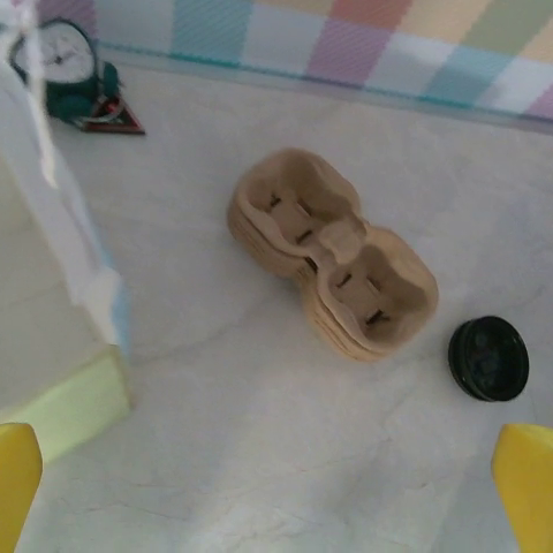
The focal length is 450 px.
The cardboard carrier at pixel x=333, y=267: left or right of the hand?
right

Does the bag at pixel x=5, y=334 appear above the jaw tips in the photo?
Yes

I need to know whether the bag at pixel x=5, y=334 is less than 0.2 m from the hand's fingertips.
No

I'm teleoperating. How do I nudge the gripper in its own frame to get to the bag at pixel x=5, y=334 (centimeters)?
left: 23.1; down: 15.0; forward: 27.2

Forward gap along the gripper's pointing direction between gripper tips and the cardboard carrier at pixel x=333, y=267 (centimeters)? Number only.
29.8

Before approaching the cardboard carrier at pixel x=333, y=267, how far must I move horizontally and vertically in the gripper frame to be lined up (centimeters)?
right: 6.2; down: 9.6

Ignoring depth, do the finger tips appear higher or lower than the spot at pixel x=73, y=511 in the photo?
Higher

